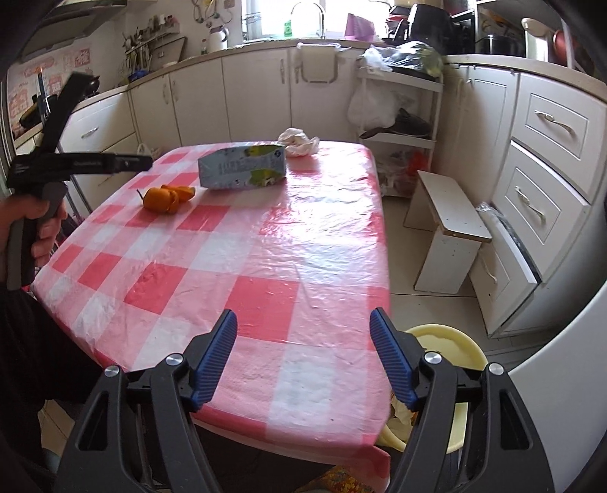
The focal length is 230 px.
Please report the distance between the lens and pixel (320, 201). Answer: 28 cm.
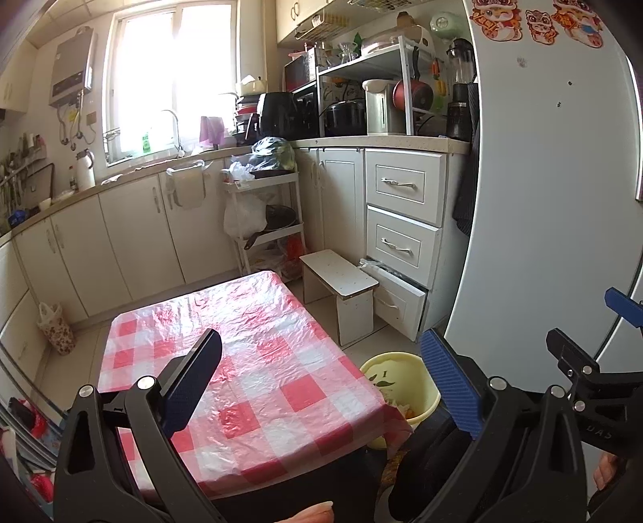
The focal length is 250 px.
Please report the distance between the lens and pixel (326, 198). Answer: 113 cm.
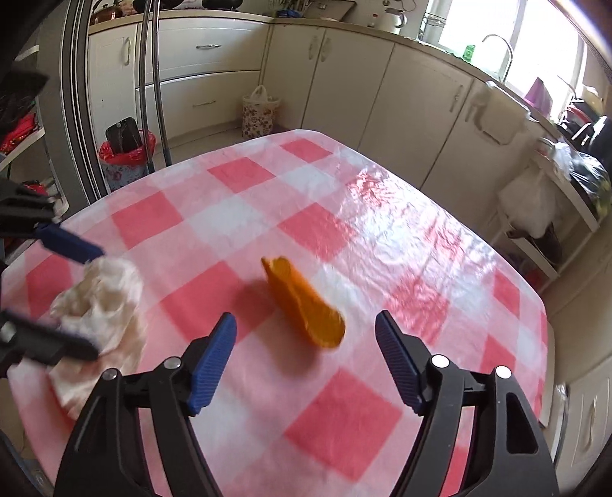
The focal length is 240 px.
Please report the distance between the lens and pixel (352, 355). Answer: 14 cm.
